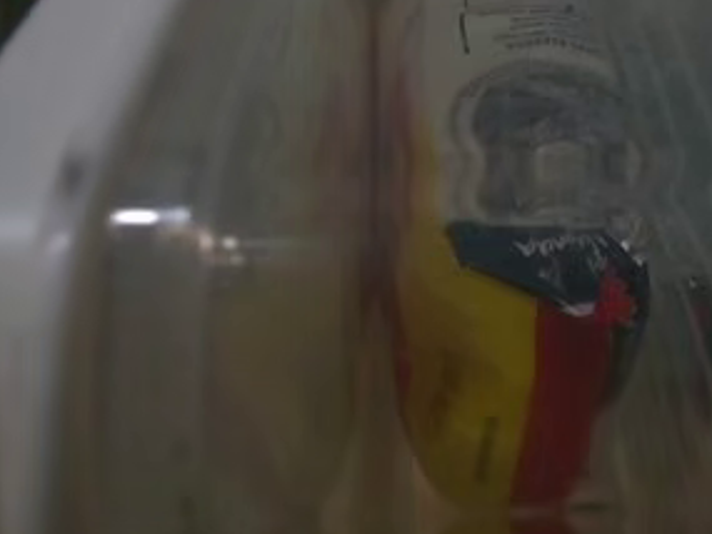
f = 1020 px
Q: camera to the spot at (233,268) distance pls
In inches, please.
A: 2.5 inches
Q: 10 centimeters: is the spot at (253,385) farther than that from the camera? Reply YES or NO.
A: NO
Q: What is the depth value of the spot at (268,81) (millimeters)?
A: 75 millimeters
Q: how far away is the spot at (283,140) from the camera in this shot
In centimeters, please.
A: 7.7 centimeters
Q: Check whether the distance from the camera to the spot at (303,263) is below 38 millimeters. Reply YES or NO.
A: NO
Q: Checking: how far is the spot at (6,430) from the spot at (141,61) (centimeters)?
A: 2.0 centimeters
